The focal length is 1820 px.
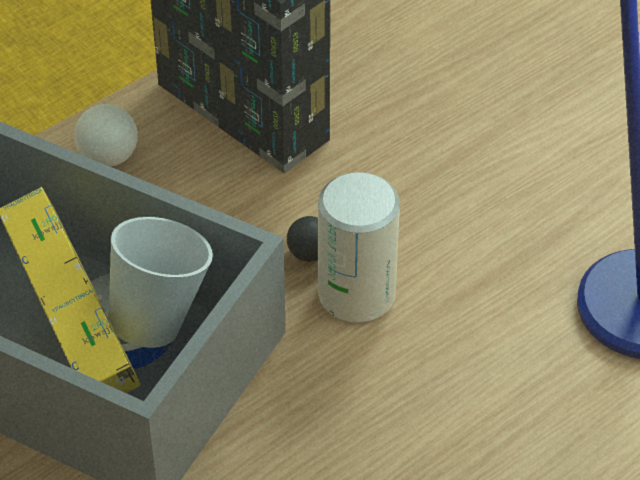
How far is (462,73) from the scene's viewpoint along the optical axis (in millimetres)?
1736

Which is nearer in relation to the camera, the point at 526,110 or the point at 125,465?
the point at 125,465

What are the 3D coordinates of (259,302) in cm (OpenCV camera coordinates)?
(-4.8, 5.0, 144.2)

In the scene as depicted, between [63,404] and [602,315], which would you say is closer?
[63,404]

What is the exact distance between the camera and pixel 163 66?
1.697 m

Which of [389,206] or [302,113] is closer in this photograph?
[389,206]

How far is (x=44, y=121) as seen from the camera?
2.612 m

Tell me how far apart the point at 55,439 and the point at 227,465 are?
13.7cm

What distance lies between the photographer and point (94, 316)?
142.1 cm

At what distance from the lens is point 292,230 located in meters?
1.558

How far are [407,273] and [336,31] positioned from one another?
0.316m

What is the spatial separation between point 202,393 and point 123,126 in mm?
321

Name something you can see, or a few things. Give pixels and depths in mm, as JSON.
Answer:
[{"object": "box", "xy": [66, 292], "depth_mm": 1436}, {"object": "cup", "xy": [149, 294], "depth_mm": 1409}]

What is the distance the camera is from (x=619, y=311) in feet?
4.982

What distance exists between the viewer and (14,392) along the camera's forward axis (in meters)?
1.398

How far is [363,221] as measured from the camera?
1.446 metres

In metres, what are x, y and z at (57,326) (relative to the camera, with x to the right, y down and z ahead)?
(-0.206, 0.068, 1.422)

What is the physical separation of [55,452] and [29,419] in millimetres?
37
